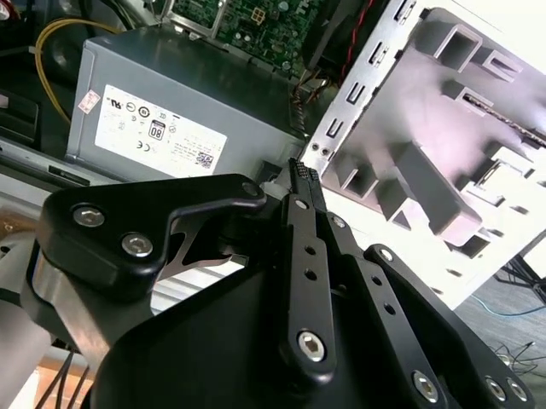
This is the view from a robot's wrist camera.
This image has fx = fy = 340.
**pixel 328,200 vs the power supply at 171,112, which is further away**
pixel 328,200

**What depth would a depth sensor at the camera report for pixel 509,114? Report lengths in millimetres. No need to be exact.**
349

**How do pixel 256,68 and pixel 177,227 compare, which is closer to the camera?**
pixel 177,227

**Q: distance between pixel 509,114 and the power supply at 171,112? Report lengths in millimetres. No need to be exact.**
343

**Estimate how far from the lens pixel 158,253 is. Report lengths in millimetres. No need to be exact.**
74

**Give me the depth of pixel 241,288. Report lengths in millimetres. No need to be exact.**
80

